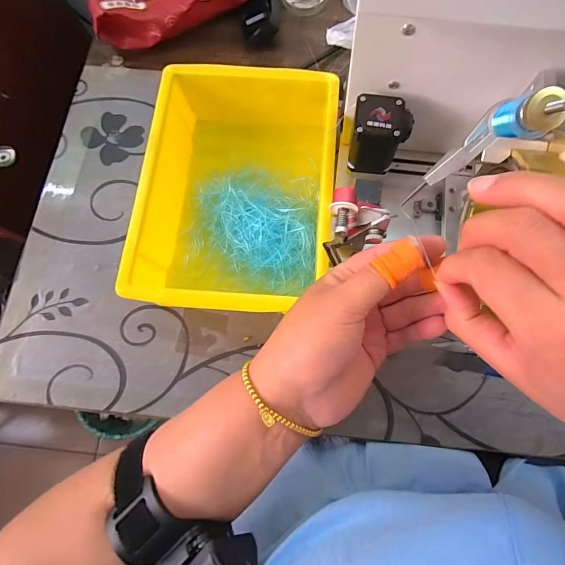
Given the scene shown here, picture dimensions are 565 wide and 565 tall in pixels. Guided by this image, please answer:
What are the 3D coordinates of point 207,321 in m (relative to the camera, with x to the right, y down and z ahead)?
(-0.075, 0.039, 0.369)

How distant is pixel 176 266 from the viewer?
1.260ft

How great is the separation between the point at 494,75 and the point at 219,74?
0.274 m

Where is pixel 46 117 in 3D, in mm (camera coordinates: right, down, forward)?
(-348, -248, 542)

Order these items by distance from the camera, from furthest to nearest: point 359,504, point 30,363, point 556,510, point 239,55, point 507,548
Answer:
point 239,55 → point 30,363 → point 556,510 → point 359,504 → point 507,548

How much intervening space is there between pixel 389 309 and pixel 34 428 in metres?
1.403

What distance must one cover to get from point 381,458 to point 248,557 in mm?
155

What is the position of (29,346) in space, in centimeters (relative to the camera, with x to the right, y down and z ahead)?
(-25.4, 6.3, 38.2)

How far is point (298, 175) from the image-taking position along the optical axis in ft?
1.281

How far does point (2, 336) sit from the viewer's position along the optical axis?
15.09 inches

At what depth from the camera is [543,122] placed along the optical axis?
0.177 meters

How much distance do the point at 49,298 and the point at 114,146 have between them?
0.188 meters

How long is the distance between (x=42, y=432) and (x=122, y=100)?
123.8cm

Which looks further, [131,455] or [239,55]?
[239,55]

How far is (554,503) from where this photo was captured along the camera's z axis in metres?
0.301

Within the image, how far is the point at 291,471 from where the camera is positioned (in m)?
0.348

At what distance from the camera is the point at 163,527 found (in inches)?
8.31

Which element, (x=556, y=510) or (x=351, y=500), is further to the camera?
(x=556, y=510)

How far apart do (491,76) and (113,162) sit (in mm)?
407

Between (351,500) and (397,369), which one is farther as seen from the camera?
(397,369)

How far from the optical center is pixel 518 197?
14.2 centimetres

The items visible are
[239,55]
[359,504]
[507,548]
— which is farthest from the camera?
[239,55]

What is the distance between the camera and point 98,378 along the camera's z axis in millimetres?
370
